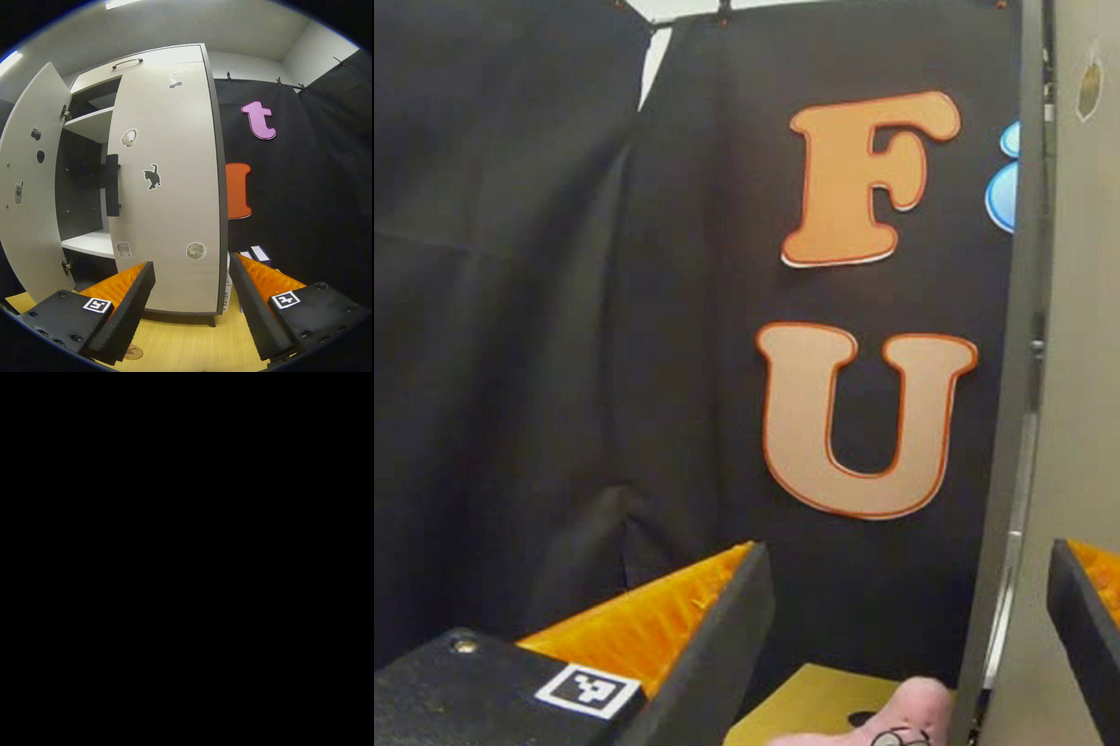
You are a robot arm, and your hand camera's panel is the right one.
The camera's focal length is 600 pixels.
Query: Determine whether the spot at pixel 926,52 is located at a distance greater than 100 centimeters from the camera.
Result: no
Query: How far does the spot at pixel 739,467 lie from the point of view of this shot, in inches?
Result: 34.1 inches
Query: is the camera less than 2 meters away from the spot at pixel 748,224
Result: yes
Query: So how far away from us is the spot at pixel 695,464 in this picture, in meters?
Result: 0.832 meters
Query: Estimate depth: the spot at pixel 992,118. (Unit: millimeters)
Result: 662 millimeters
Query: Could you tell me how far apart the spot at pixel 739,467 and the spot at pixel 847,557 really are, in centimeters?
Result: 21.8 centimeters
